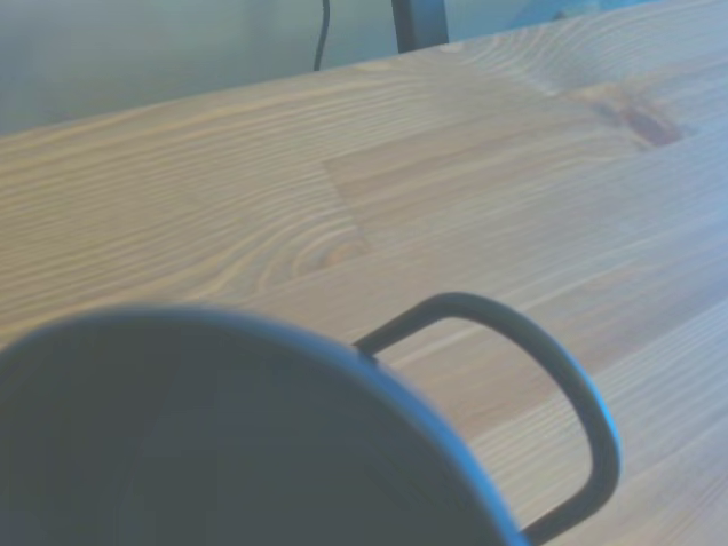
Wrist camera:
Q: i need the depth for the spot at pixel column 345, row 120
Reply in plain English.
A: The depth of the spot at pixel column 345, row 120 is 31.8 centimetres.
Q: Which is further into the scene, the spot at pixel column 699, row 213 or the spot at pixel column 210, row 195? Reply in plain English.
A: When the spot at pixel column 699, row 213 and the spot at pixel column 210, row 195 are compared by camera distance, the farther is the spot at pixel column 699, row 213.
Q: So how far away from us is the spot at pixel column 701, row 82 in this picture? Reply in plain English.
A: Measured from the camera, the spot at pixel column 701, row 82 is 41.0 centimetres away.
